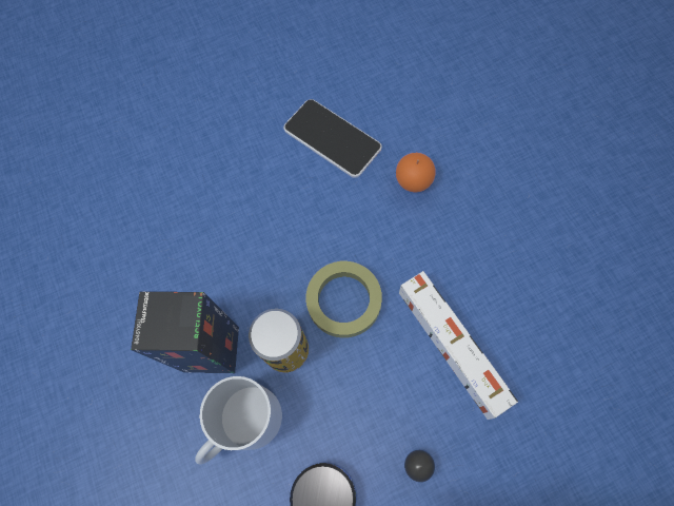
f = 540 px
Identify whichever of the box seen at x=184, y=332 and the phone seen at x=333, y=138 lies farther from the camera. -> phone
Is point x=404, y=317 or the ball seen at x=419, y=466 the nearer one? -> ball seen at x=419, y=466
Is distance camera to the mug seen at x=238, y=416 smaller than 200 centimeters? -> Yes
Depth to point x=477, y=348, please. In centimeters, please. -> 74
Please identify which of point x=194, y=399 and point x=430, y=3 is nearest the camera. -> point x=194, y=399
